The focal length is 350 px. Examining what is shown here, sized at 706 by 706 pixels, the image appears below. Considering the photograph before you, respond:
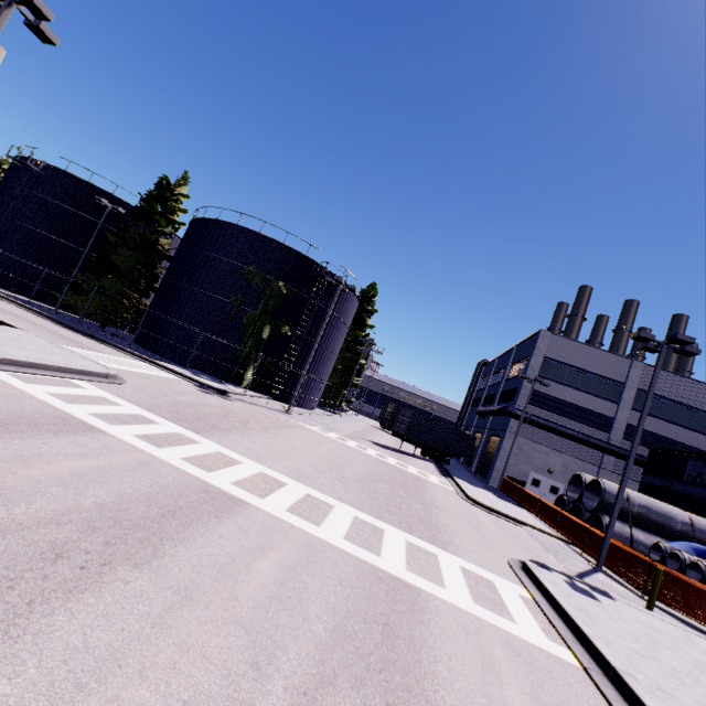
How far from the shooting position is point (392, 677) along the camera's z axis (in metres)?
4.10

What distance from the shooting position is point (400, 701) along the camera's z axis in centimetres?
382

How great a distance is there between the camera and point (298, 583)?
5223mm

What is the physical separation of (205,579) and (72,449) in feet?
13.4

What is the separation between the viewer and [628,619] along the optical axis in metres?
8.88

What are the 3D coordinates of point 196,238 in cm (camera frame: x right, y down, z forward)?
(-1331, -973, 3009)

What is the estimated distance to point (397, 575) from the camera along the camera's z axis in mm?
6789

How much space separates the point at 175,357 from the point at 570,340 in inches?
1354

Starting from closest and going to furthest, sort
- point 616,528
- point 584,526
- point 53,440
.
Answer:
point 53,440, point 584,526, point 616,528

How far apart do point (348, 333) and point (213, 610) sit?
1737 inches

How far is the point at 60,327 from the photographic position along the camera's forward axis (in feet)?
74.0

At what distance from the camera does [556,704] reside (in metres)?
4.83

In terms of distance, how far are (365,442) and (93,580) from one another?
23844mm

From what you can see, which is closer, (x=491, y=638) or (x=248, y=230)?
(x=491, y=638)

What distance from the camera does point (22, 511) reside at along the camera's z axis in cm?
438

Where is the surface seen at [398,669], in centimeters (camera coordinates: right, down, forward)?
(56, 384, 429)

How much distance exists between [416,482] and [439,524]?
6.52 metres

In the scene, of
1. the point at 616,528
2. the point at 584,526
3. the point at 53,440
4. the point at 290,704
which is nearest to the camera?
the point at 290,704

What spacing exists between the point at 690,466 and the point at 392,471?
2117cm

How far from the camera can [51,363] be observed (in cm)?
1105

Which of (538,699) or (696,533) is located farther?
(696,533)

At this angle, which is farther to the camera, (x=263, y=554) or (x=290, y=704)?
(x=263, y=554)

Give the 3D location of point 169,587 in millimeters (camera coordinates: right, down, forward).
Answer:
(-2134, 2724, 4102)
